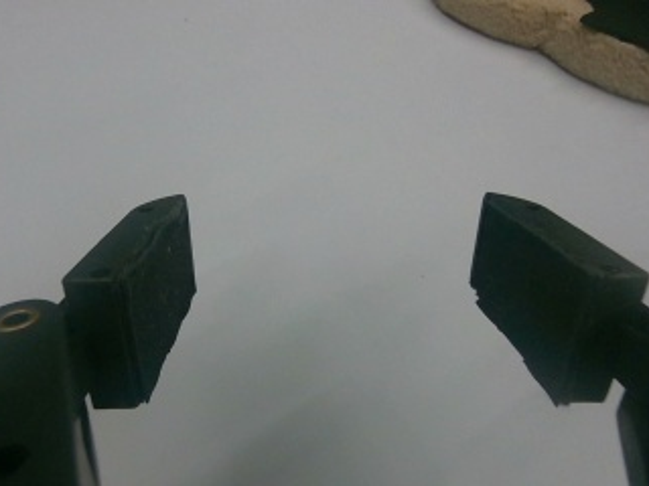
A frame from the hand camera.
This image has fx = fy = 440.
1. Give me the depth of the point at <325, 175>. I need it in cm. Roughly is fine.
approx. 21 centimetres
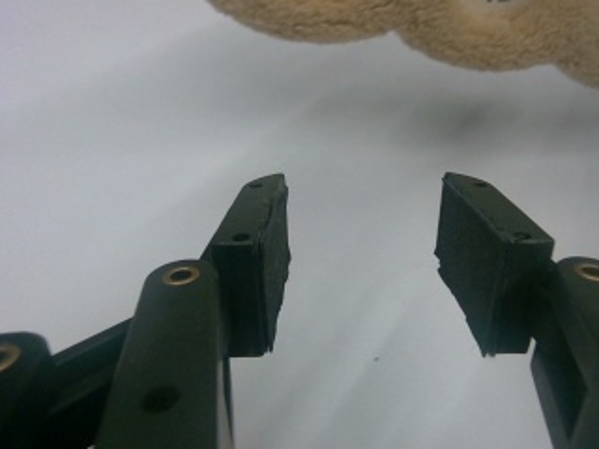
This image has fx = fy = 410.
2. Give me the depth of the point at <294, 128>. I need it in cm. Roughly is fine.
approx. 25 centimetres
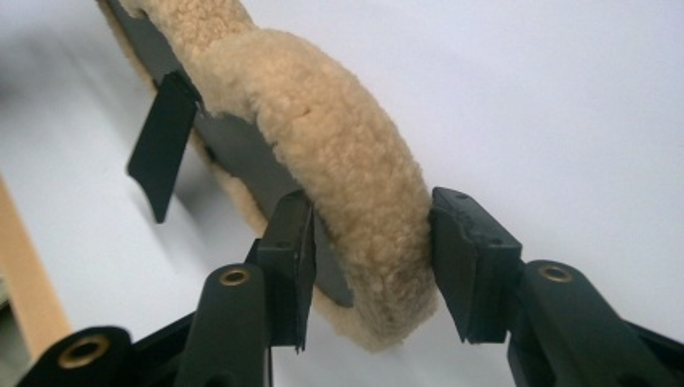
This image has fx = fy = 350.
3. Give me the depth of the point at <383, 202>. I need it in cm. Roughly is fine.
approx. 9 centimetres
